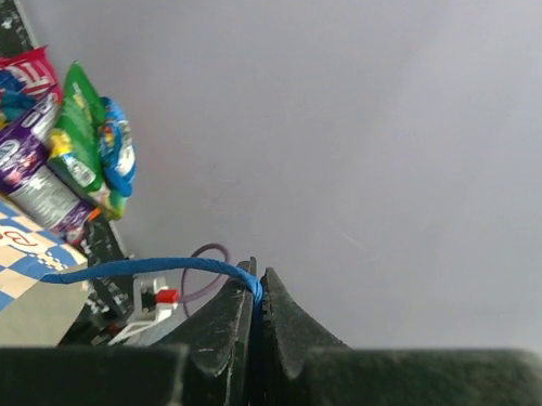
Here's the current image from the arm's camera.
Input: Which is at less depth: the point at [474, 38] or the point at [137, 295]?
Output: The point at [137, 295]
Input: In this picture, how far from the camera is the point at [394, 213]?
Output: 68.5 cm
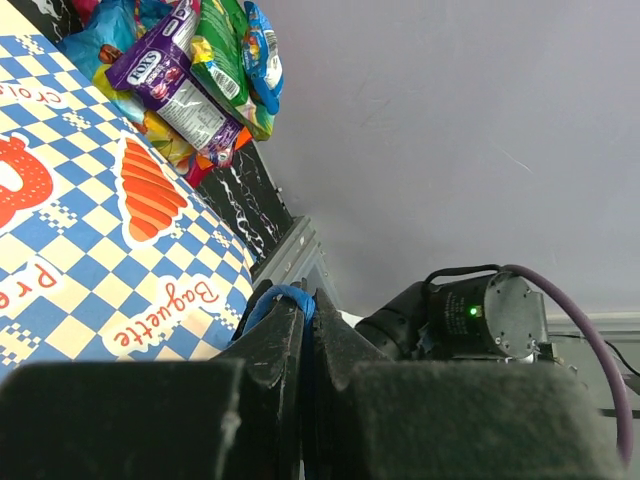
Input: Which is at less depth: the point at [199, 363] or the point at [590, 175]?
Output: The point at [199, 363]
Input: In this picture, how far from the camera is the point at [230, 167]?
Output: 60.8 cm
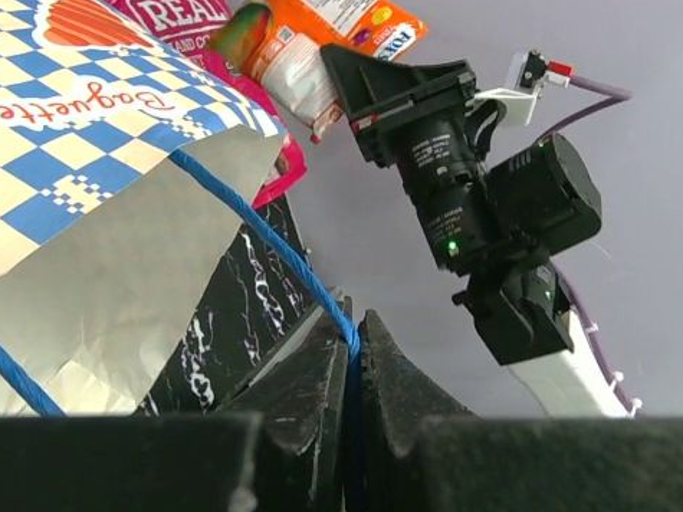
Input: Which is at less depth: the point at [583, 337] or the point at [675, 110]?
Output: The point at [583, 337]
Input: In this picture, how far from the camera is the point at [278, 343]?
Output: 73.9 cm
